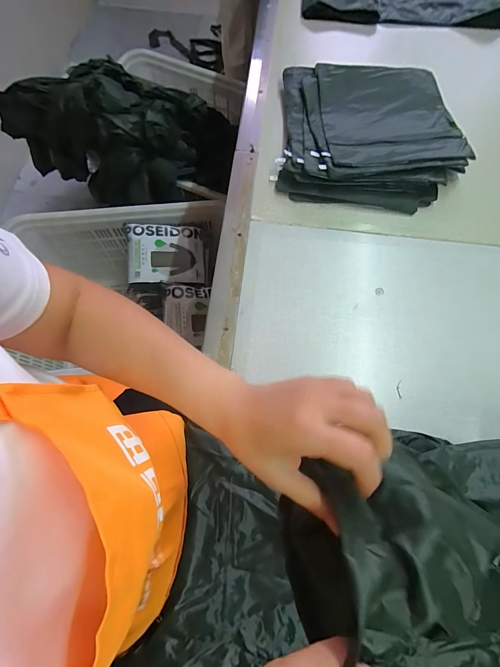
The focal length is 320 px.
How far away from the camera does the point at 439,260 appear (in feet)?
1.910

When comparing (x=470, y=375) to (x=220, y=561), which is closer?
(x=220, y=561)

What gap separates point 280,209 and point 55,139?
3.187ft

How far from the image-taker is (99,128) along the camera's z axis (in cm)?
100.1

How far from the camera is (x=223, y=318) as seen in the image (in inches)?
20.59

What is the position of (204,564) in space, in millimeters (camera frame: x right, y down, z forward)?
(-56, 284, 392)

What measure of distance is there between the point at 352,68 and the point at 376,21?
0.782 ft

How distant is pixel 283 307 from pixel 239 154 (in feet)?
1.153

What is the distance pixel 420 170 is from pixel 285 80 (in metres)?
0.367

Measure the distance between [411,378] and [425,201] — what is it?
0.349 meters

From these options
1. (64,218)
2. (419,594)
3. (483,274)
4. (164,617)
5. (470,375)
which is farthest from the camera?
(64,218)

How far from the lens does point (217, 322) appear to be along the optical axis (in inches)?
20.40

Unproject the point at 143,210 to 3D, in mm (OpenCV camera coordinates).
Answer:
(-366, -421, 1090)

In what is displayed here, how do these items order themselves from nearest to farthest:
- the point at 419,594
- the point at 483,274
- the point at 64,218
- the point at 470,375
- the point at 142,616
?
1. the point at 419,594
2. the point at 142,616
3. the point at 470,375
4. the point at 483,274
5. the point at 64,218

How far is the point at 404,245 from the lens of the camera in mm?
588

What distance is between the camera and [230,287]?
0.540 m

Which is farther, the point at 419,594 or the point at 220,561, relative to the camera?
the point at 220,561

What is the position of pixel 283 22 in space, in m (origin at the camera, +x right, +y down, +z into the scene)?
(0.082, -0.772, 0.790)

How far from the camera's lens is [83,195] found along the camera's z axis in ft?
5.047

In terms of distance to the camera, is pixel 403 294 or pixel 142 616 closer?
pixel 142 616

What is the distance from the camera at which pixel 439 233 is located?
0.598m

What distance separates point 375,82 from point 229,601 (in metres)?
0.989

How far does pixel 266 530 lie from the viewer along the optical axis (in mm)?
406
